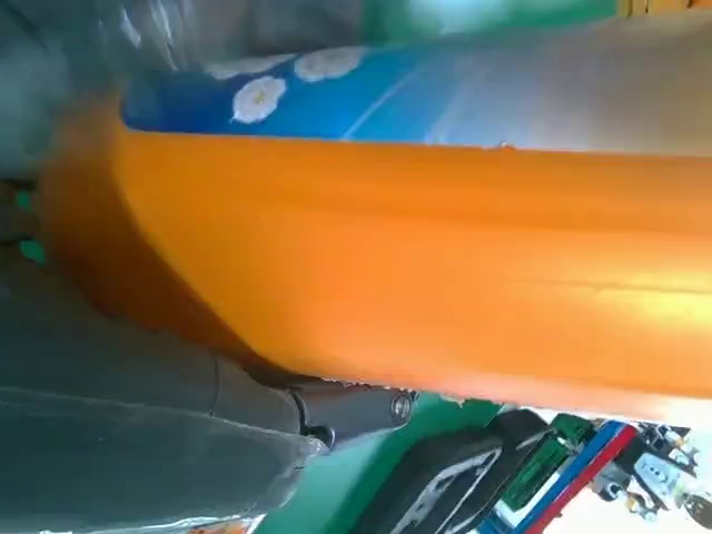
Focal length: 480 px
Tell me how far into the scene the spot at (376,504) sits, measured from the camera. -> ~597 mm.
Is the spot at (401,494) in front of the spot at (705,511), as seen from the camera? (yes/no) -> Yes.
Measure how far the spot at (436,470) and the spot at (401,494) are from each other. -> ~53 mm.
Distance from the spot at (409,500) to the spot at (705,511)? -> ~3827 mm.
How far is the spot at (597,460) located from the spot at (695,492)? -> ~1842 mm.
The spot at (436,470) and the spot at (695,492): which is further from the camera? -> The spot at (695,492).
